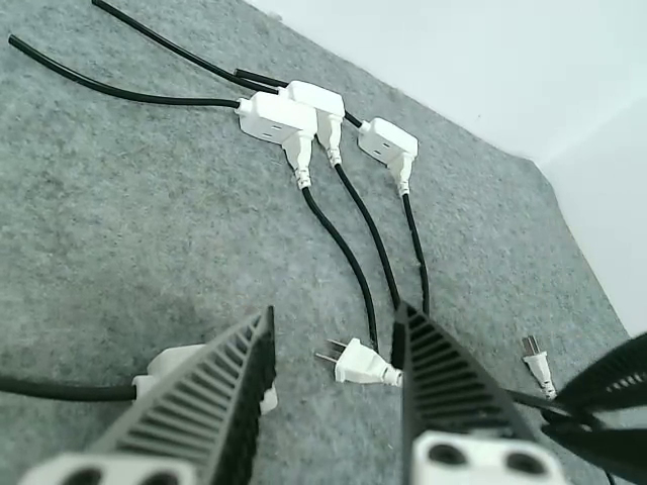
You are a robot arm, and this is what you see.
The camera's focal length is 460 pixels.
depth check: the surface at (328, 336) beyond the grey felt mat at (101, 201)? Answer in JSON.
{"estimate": true}

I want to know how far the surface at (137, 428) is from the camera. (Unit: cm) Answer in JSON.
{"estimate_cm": 8.0}

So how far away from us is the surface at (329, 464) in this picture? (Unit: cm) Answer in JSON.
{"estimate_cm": 22.2}

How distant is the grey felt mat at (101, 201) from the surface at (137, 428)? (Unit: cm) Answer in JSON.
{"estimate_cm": 16.8}

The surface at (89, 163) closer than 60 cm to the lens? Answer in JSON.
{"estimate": true}

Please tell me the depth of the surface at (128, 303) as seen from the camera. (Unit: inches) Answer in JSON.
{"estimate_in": 8.0}

